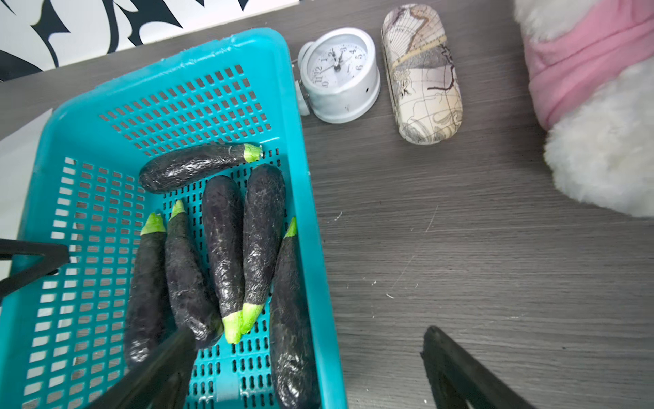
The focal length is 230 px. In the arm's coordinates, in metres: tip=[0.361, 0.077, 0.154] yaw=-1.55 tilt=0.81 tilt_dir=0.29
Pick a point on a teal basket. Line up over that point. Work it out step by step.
Teal basket: pixel (216, 94)
Spot straight below the gripper: (336, 322)
Gap right in the image ~ -0.124 m
Gap up in the image ~ 0.195 m
Image right, in the arm's axes = (cos(yaw), sin(yaw)) = (cos(-1.55), sin(-1.55)) = (0.021, -1.000)
Image up, in the arm's axes = (-sin(yaw), cos(yaw)) = (1.000, 0.021)
Move = gap right * image right + gap up * image up = -0.124 * (0.021, -1.000) + 0.195 * (1.000, 0.021) = (0.192, 0.128) m
New position = tip + move = (0.361, 0.077) + (0.192, 0.128) = (0.553, 0.205) m
Distance to move = sqrt(0.192**2 + 0.128**2) = 0.231 m
Lined up to begin with (within 0.02 m)? 0.231 >= 0.02, so no
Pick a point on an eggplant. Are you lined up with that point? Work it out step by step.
Eggplant: pixel (182, 166)
Spot straight below the gripper: (336, 322)
Gap right in the image ~ -0.196 m
Gap up in the image ~ 0.146 m
Image right, in the arm's axes = (cos(yaw), sin(yaw)) = (cos(-1.55), sin(-1.55)) = (0.021, -1.000)
Image up, in the arm's axes = (-sin(yaw), cos(yaw)) = (1.000, 0.021)
Move = gap right * image right + gap up * image up = -0.196 * (0.021, -1.000) + 0.146 * (1.000, 0.021) = (0.142, 0.199) m
New position = tip + move = (0.361, 0.077) + (0.142, 0.199) = (0.503, 0.276) m
Distance to move = sqrt(0.142**2 + 0.199**2) = 0.244 m
Lined up (within 0.02 m)? 0.244 >= 0.02, so no
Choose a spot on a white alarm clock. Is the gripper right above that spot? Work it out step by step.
White alarm clock: pixel (337, 61)
Spot straight below the gripper: (336, 322)
Gap right in the image ~ -0.002 m
Gap up in the image ~ 0.233 m
Image right, in the arm's axes = (cos(yaw), sin(yaw)) = (cos(-1.55), sin(-1.55)) = (0.021, -1.000)
Image up, in the arm's axes = (-sin(yaw), cos(yaw)) = (1.000, 0.021)
Move = gap right * image right + gap up * image up = -0.002 * (0.021, -1.000) + 0.233 * (1.000, 0.021) = (0.233, 0.007) m
New position = tip + move = (0.361, 0.077) + (0.233, 0.007) = (0.594, 0.084) m
Distance to move = sqrt(0.233**2 + 0.007**2) = 0.233 m
Lined up (within 0.02 m)? 0.233 >= 0.02, so no
